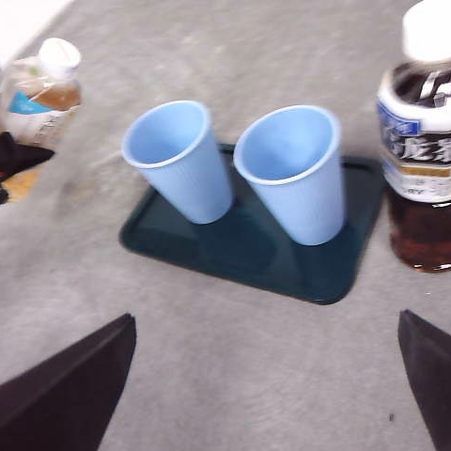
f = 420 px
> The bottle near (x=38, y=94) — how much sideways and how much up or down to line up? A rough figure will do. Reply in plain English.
For the TCP to aim directly at the bottle near (x=38, y=94), the required in-plane correction is 20 cm left and 4 cm up.
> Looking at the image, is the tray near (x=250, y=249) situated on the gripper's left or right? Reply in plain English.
With respect to the fingers, the tray near (x=250, y=249) is located on the left.
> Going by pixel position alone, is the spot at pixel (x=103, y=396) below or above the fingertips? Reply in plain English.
The spot at pixel (x=103, y=396) appears below the fingertips in the picture.
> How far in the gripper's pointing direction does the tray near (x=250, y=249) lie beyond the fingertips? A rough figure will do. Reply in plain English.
Counting only the direction the gripper points, the tray near (x=250, y=249) is ahead of the jaw tips by 27 cm.
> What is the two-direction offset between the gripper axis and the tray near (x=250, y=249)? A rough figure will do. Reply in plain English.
The alignment correction needed for the tray near (x=250, y=249) in gripper coordinates is 2 cm left and 10 cm down.
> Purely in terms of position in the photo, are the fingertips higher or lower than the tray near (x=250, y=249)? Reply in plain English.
In the photo, the fingertips appear lower than the tray near (x=250, y=249).
